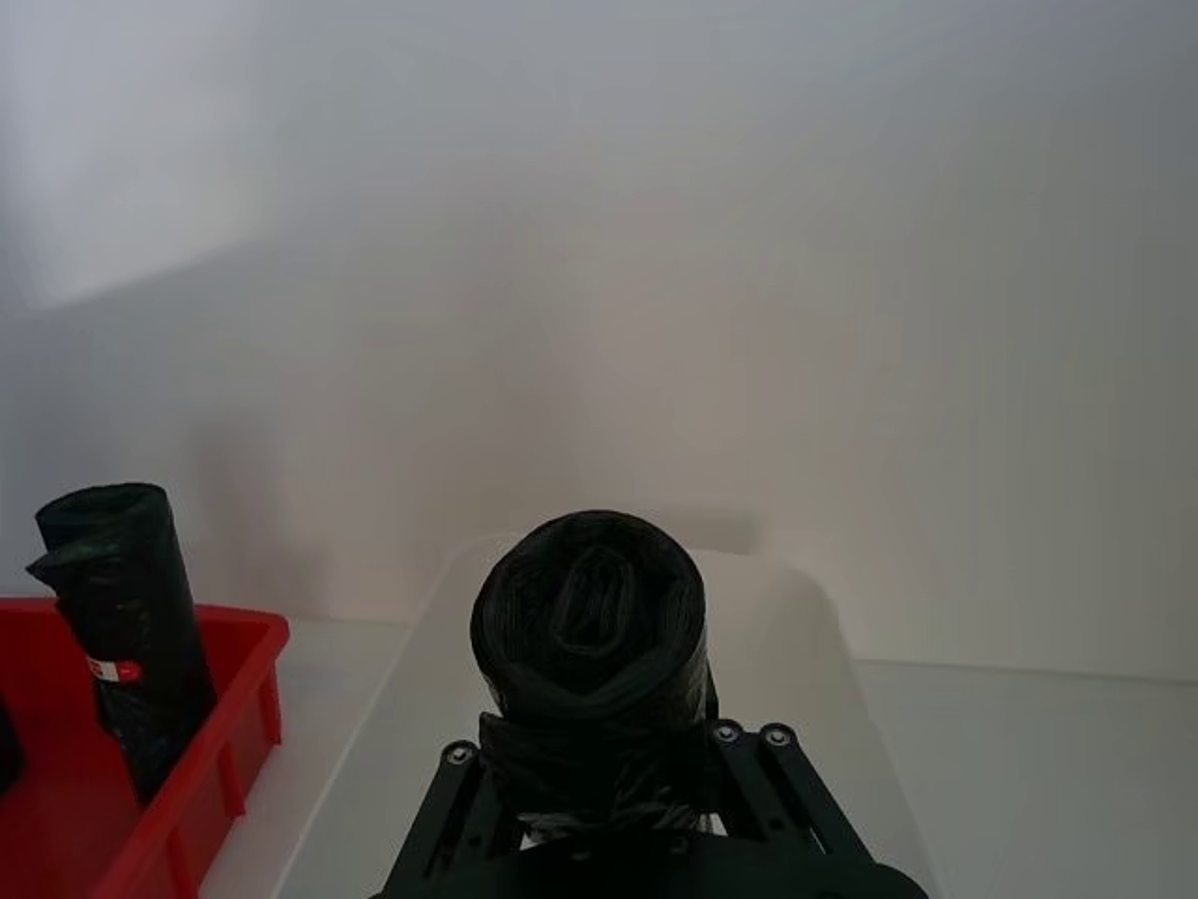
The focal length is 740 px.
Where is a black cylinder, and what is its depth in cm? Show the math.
Pixel: (588, 626)
Edges: (580, 514), (607, 829)
Size in pixels = sqrt((607 - 580)**2 + (829 - 514)**2) = 316 px
Real size ~ 5.3 cm
Distance from the camera = focal length * real size / size in pixels = 740 * 5.3 / 316 = 12.4 cm
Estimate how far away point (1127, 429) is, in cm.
42.4
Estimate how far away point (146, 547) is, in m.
0.306
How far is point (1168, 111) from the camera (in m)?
0.358
